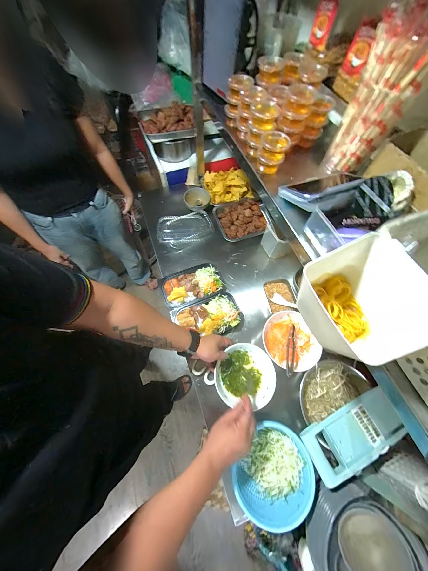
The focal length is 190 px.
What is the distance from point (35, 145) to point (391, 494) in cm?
147.0

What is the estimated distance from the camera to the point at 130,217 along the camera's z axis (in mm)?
1027

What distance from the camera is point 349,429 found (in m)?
0.479

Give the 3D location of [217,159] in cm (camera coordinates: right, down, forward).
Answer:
(1.6, -61.3, 93.0)

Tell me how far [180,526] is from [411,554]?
43.5 cm

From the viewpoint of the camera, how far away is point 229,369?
58.5 centimetres

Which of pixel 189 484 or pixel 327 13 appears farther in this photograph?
pixel 327 13

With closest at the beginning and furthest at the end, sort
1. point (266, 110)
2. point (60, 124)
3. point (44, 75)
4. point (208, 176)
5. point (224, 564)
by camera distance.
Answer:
1. point (266, 110)
2. point (44, 75)
3. point (60, 124)
4. point (208, 176)
5. point (224, 564)

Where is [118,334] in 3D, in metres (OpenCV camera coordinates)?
(-0.191, 0.099, 0.382)

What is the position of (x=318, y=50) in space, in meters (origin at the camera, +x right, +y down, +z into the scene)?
(0.247, -0.553, 0.449)

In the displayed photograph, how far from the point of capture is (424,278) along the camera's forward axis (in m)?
0.200

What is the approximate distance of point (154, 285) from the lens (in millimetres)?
1582

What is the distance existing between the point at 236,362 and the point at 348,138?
61.5 cm

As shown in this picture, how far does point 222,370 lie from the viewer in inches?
23.04

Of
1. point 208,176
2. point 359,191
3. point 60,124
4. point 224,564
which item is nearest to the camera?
point 359,191

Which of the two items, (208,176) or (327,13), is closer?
(327,13)

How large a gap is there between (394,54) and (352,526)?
875 mm

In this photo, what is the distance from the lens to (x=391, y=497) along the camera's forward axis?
367 millimetres

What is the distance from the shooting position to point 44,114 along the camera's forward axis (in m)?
0.613

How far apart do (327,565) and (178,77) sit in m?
1.670

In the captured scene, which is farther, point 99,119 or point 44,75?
point 99,119

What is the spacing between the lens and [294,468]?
47.7 centimetres

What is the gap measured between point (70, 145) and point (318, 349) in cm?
115.2
